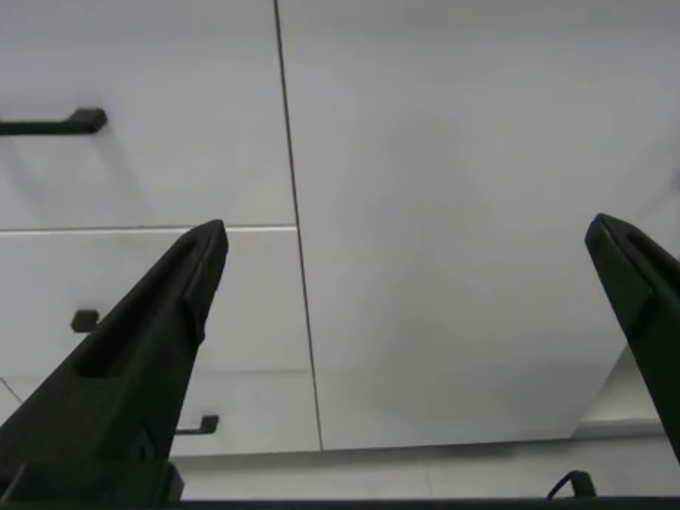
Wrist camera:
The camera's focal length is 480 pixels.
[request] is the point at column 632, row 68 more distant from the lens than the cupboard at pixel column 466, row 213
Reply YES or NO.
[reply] NO
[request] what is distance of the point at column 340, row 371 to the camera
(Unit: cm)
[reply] About 59.2 centimeters
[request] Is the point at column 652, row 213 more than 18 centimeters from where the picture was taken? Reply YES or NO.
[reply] YES
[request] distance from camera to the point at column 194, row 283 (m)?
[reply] About 0.111 meters
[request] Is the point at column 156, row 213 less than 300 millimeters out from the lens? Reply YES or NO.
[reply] NO
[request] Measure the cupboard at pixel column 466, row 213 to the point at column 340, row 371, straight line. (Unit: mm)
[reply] About 267 millimeters
